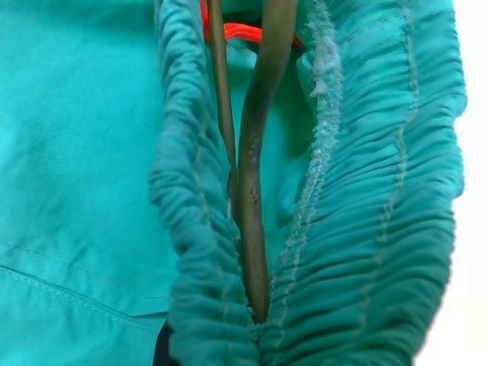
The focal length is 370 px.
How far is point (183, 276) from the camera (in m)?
0.065
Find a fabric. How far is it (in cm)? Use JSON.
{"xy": [359, 221], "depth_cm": 7.5}
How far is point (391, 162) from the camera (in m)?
0.077
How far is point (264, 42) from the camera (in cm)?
7.1
